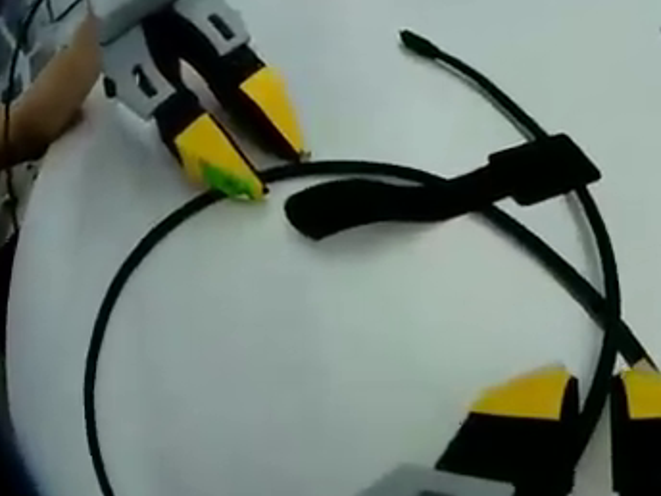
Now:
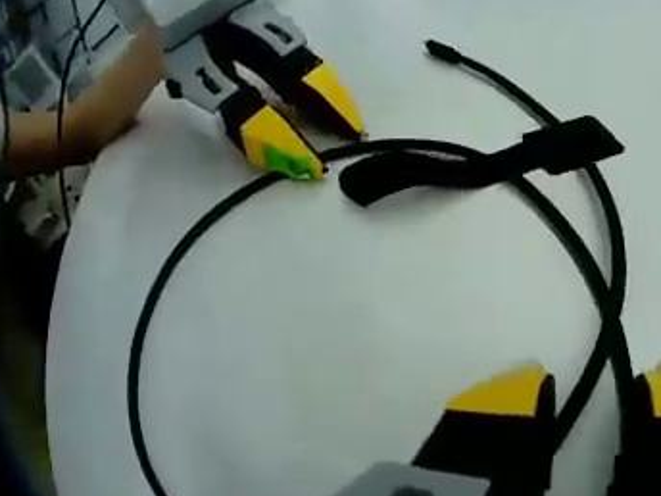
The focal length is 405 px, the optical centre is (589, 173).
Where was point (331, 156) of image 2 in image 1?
[272, 177]
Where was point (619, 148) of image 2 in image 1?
[596, 174]
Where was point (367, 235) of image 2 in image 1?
[318, 268]
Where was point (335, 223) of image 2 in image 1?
[281, 255]
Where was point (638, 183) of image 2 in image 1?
[617, 216]
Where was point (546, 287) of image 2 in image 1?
[519, 340]
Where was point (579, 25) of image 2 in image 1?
[553, 25]
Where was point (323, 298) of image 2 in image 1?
[275, 346]
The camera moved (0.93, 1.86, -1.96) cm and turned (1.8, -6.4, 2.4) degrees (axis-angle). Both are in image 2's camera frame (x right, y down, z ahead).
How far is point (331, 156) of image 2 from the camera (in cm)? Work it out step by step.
Same point in image 1: (272, 177)
Lens distortion: too large to triangulate
Depth by eye ~ 18.0 cm
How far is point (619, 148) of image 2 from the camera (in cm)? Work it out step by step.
Same point in image 1: (596, 174)
Lens distortion: small
With the camera's turn undone = (596, 174) rotated by (-1.8, 6.4, -2.4) degrees = (642, 186)
Disparity in y = 186 - 148 = 38 px
Pixels from centre = 186 - 173 = 13 px
Depth = (focal length * move down - pixels from centre * move ahead) / disparity = (405 * 1.86 - 13 * (-1.96)) / 38 = (753.3 - (-25.48)) / 38 = 778.78 / 38 = 20.5 cm
